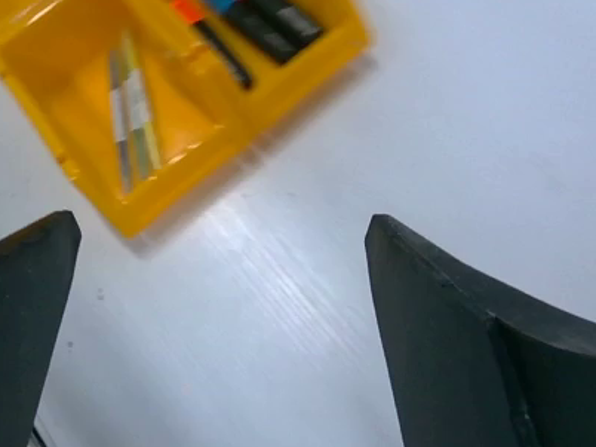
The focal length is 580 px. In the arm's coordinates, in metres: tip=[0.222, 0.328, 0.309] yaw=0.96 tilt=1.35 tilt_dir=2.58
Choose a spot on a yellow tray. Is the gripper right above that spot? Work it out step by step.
Yellow tray: at (36, 27)
Where the gripper would land: (311, 366)
Error right in the image: about -0.194 m
Error up in the image: about 0.240 m
Image right, in the arm's axes = (cos(yaw), sin(yaw)) = (cos(0.96), sin(0.96)) = (0.574, 0.819)
Image up, in the arm's axes = (-sin(yaw), cos(yaw)) = (-0.819, 0.574)
Move = error right * image right + error up * image up = -0.194 * (0.574, 0.819) + 0.240 * (-0.819, 0.574) = (-0.308, -0.021) m
Goal = tip + move = (0.222, 0.328) + (-0.308, -0.021) = (-0.086, 0.307) m
Distance to move = sqrt((-0.308)^2 + (-0.021)^2) = 0.309 m
Lined up (within 0.02 m)? 0.309 >= 0.02, so no
